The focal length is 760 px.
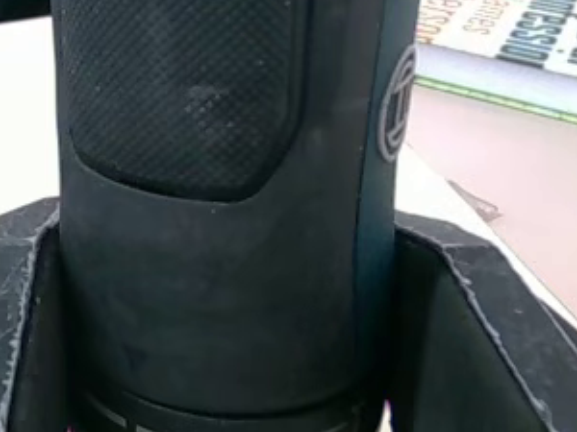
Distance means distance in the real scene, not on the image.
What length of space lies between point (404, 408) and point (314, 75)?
4.2 cm

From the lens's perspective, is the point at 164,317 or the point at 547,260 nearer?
the point at 164,317

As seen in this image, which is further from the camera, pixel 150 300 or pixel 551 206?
pixel 551 206

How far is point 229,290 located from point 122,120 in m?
0.02

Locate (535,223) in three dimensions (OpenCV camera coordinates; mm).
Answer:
(132, 3, 434)

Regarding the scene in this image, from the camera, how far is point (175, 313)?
7.2 cm

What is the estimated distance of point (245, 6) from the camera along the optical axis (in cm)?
5.9

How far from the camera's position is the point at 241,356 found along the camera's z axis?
0.07m

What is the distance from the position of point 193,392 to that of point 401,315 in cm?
2.5

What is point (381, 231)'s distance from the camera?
77 millimetres

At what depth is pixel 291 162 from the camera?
0.212 feet

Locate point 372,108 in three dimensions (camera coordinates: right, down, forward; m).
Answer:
(0.007, -0.009, 0.068)

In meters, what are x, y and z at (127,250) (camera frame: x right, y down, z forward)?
(-0.015, 0.003, 0.070)

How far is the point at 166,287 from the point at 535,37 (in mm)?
517

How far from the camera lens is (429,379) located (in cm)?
8.0

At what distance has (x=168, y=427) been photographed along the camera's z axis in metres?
0.08

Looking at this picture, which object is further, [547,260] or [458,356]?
[547,260]

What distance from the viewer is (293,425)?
0.262ft

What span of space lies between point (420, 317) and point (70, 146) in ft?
0.13

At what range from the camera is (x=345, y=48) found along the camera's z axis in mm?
63
